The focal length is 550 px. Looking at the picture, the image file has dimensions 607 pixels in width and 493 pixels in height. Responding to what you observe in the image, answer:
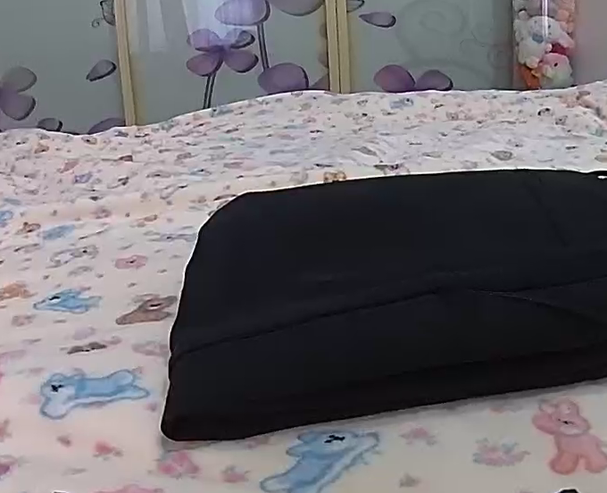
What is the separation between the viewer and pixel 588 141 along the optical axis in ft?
2.694

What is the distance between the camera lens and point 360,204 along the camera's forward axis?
34.5 centimetres

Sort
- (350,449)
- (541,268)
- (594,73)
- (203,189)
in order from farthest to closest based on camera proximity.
(594,73)
(203,189)
(541,268)
(350,449)

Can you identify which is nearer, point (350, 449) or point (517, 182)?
point (350, 449)

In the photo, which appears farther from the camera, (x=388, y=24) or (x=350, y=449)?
(x=388, y=24)

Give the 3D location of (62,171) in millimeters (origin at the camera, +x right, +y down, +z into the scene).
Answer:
(-369, -127, 792)

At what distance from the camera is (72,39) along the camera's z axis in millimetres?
2034

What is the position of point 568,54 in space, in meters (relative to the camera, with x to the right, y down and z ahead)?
(1.026, -0.803, 1.918)

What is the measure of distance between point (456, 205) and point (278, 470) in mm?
211

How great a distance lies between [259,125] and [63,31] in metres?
1.433

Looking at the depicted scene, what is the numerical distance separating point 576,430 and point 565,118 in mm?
965

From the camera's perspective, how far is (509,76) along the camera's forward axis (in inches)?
87.63

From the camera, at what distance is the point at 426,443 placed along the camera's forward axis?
0.199m

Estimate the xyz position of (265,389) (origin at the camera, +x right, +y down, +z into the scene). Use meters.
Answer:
(-0.016, 0.058, 0.217)

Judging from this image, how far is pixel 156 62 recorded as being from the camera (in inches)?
82.85

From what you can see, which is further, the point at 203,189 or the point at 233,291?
the point at 203,189

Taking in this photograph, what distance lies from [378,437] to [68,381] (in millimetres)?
150

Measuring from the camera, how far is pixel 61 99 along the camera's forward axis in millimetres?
2112

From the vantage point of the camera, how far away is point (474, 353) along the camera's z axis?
21.7 centimetres

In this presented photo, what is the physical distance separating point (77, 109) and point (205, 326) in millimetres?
2176

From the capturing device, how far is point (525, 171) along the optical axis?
381mm

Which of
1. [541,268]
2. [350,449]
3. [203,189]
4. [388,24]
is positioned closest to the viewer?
[350,449]

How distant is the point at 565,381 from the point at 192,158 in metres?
0.742
